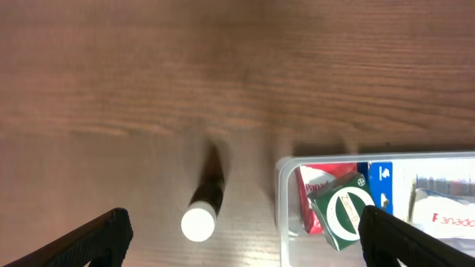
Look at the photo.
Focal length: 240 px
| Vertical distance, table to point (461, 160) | 2.9 centimeters |
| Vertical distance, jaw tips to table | 22.7 centimeters |
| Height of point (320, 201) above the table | 6.1 centimeters |
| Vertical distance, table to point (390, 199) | 3.3 centimeters |
